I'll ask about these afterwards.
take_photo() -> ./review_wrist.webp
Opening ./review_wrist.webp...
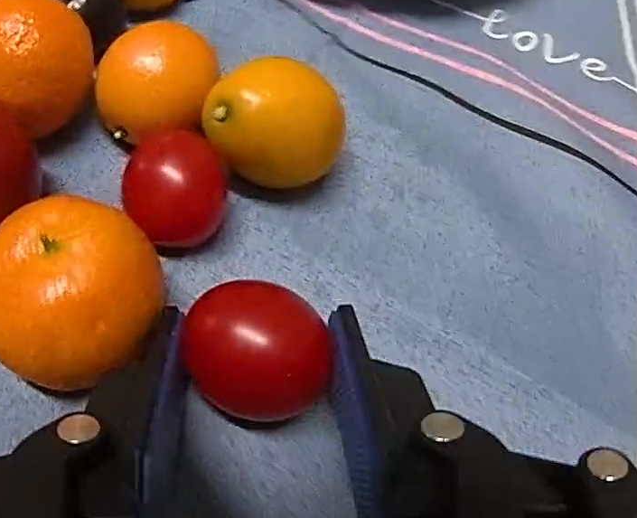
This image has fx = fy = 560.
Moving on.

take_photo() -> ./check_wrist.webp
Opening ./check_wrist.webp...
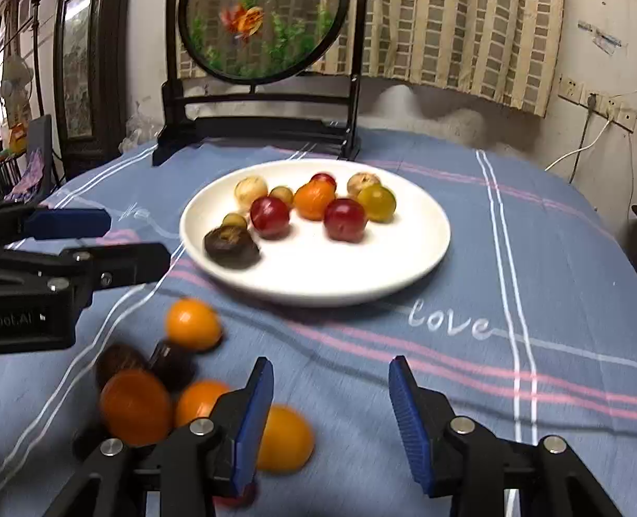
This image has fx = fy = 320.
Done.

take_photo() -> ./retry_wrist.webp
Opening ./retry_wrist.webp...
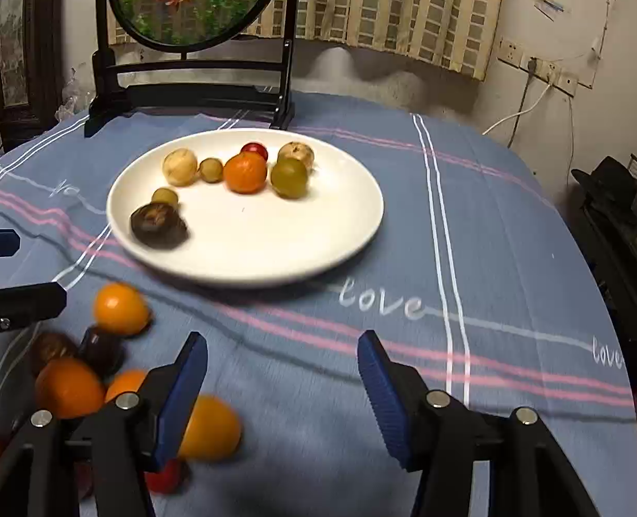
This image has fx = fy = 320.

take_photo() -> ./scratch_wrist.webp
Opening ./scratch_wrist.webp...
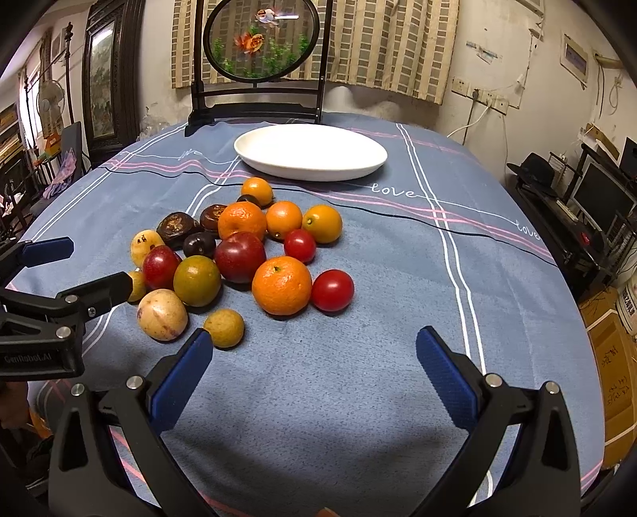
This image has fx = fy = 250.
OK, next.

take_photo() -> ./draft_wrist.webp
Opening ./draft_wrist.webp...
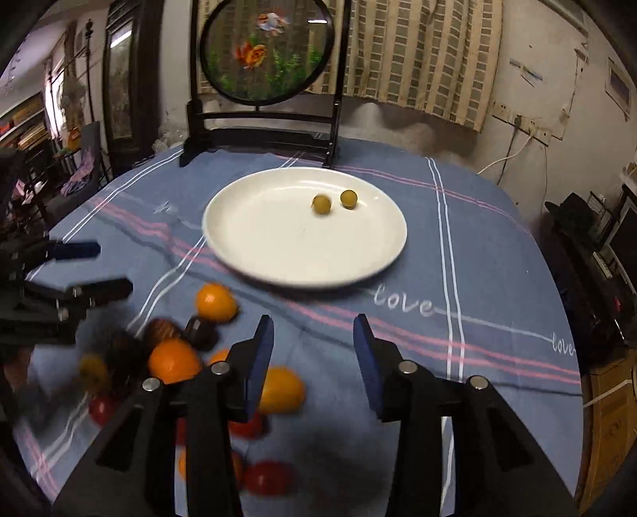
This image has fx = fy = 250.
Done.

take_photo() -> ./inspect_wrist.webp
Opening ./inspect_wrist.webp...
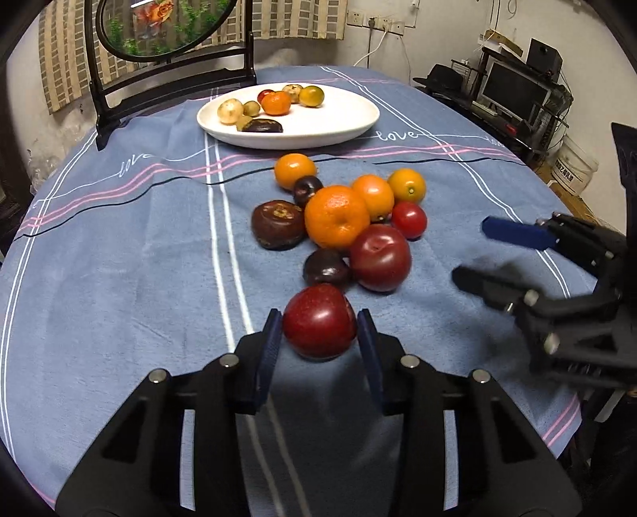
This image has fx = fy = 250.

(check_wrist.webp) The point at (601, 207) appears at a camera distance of 32.6in.
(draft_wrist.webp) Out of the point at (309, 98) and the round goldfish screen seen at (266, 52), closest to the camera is the round goldfish screen seen at (266, 52).
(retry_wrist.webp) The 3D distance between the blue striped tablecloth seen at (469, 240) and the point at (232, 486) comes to 11.4in.
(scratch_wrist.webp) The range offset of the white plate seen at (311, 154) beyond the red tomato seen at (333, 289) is 9.1in.
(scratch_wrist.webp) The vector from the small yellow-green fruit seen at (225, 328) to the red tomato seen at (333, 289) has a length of 3.1in.
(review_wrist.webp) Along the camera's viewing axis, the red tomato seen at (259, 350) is 4.1in out.
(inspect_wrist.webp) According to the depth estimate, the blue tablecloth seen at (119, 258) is 6.2in from the camera.
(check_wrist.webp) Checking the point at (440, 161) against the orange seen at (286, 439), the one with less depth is the orange seen at (286, 439).
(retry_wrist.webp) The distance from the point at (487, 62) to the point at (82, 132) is 39.9in.
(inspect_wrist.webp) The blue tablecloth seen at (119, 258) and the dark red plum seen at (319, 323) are 7.0in apart.
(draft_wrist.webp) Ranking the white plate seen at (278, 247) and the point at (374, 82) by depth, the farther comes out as the point at (374, 82).
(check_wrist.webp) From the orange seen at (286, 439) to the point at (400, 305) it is 5.7in.
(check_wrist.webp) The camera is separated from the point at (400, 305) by 9.5in.
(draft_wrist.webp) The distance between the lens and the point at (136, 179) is 16.1in.
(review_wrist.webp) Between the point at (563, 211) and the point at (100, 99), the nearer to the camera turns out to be the point at (100, 99).
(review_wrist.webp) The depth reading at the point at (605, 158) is 7.6in.
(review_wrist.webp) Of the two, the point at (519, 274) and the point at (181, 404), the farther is the point at (519, 274).
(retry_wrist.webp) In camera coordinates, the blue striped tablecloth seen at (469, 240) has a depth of 11.7in.
